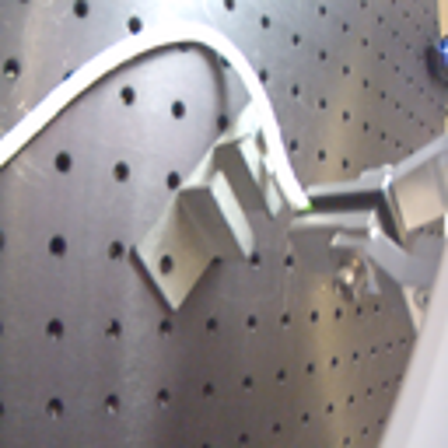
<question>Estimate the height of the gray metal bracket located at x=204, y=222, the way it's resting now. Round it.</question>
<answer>Approx. 3 cm.</answer>
